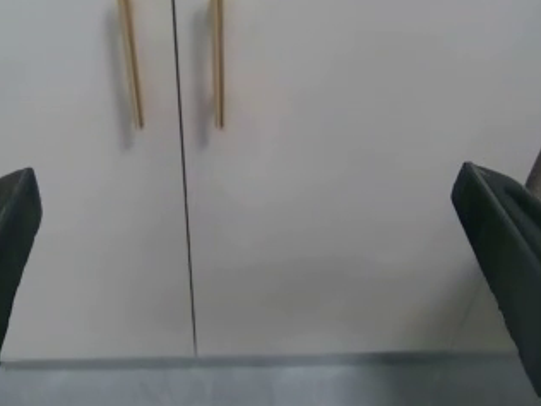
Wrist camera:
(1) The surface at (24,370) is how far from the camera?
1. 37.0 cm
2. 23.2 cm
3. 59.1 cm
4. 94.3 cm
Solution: 4.
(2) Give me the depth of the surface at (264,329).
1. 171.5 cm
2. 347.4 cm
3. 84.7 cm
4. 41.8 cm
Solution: 3.
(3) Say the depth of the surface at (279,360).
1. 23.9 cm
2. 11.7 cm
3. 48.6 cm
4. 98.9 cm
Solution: 4.
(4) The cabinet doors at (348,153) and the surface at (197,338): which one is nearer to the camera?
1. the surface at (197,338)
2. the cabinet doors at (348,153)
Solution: 2.
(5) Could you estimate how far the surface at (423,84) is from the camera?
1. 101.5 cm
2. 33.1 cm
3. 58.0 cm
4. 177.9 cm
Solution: 3.
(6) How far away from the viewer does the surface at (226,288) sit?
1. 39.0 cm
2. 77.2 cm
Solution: 2.
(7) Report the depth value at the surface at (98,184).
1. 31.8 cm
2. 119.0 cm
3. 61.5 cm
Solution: 3.
